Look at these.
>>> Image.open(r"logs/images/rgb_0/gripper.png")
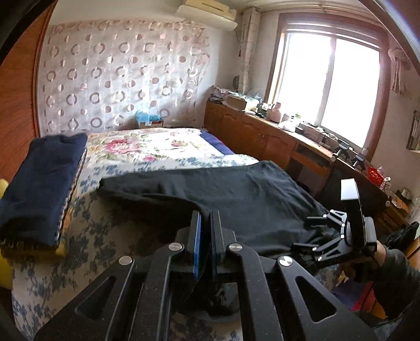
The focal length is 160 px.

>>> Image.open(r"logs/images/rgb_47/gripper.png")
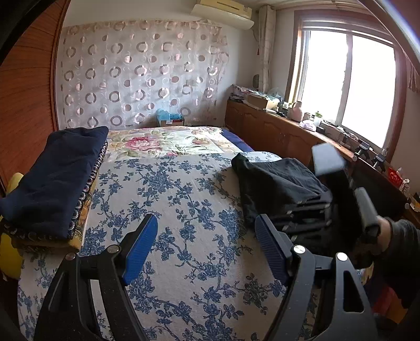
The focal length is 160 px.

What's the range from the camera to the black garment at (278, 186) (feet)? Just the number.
1.0
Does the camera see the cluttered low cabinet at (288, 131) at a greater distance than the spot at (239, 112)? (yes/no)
No
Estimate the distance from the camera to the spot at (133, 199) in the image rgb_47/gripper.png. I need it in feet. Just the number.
0.9
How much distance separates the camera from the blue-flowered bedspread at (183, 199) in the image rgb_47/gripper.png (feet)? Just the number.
1.0
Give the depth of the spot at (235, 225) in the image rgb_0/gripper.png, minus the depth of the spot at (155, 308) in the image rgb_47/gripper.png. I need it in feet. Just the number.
0.5
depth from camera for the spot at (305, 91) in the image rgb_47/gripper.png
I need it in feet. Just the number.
4.8
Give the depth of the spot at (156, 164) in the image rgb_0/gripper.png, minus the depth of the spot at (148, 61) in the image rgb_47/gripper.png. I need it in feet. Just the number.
-3.4
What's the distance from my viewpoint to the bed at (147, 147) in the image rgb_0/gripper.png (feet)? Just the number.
3.6
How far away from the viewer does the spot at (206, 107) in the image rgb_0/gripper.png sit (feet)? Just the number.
7.3
